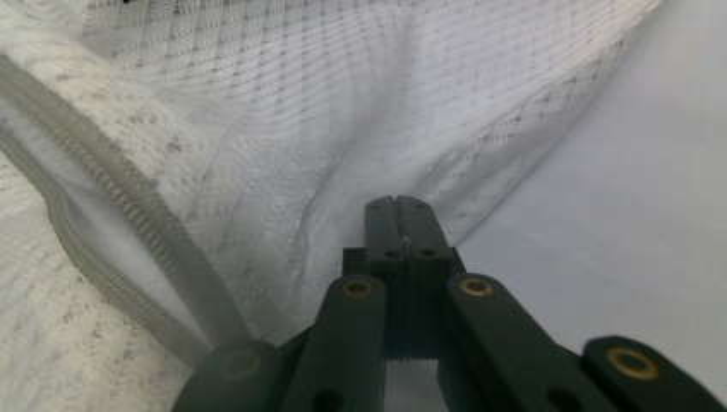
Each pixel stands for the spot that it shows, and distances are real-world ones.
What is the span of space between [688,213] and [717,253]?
16 millimetres

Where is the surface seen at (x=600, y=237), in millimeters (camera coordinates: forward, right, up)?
(149, 96, -13)

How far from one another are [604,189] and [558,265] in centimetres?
3.9

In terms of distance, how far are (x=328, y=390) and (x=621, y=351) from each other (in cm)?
4.6

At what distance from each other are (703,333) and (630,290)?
0.023m

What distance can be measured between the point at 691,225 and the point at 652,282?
0.089 ft

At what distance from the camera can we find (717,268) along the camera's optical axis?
133 mm

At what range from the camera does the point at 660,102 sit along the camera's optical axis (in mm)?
160

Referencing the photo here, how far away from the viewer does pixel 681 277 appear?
0.135 m

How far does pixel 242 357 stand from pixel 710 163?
0.601 ft

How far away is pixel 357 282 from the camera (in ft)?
0.238

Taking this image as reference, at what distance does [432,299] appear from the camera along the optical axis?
0.261 feet

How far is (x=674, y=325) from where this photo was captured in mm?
130

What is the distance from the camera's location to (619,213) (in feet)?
0.493

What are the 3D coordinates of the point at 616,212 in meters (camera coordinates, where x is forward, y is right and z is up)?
(0.151, 0.104, -0.003)

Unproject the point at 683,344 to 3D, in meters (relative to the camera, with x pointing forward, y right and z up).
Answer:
(0.127, 0.110, -0.048)

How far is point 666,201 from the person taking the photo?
0.146 meters

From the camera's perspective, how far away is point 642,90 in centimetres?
16.4
